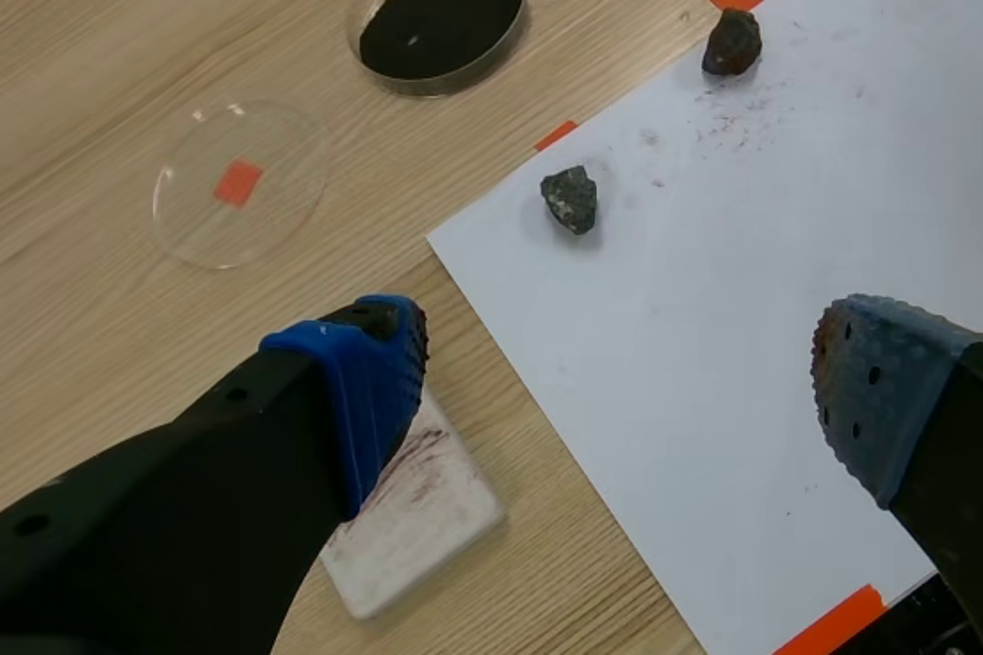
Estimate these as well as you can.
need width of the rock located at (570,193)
2.0 cm.
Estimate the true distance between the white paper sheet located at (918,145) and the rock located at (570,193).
13.5 cm.
